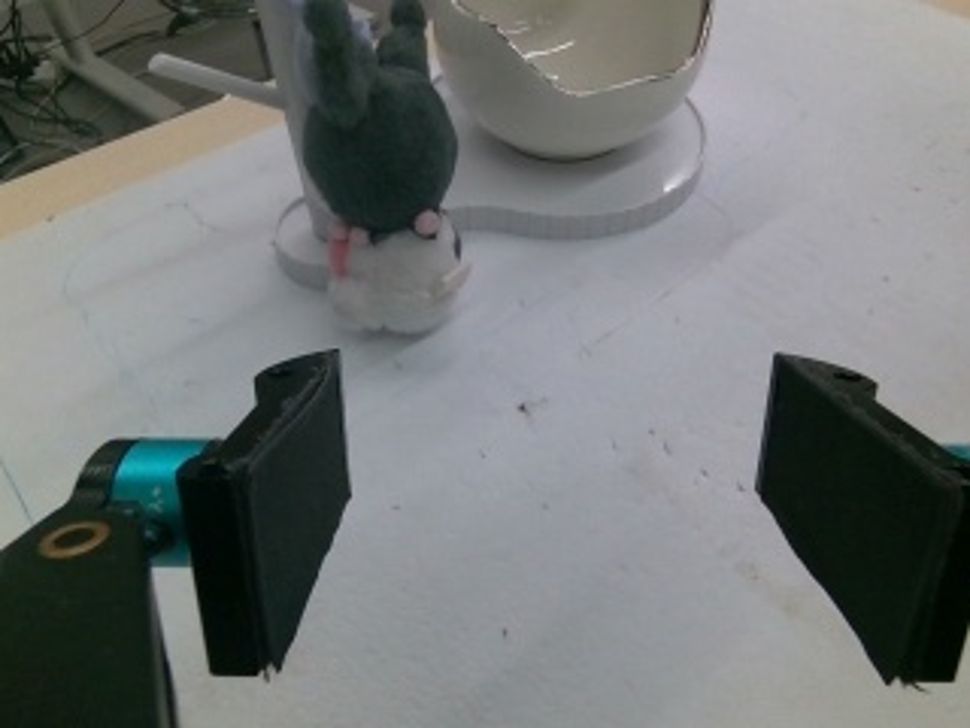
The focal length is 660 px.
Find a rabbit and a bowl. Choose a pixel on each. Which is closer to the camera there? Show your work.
Rabbit: pixel (380, 159), depth ≈ 23.3 cm
Bowl: pixel (577, 68), depth ≈ 35.8 cm
Depths: 23.3 < 35.8
Closer to the camera: rabbit
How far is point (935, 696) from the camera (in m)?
0.204
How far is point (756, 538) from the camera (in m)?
0.235
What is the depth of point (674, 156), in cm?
35.2
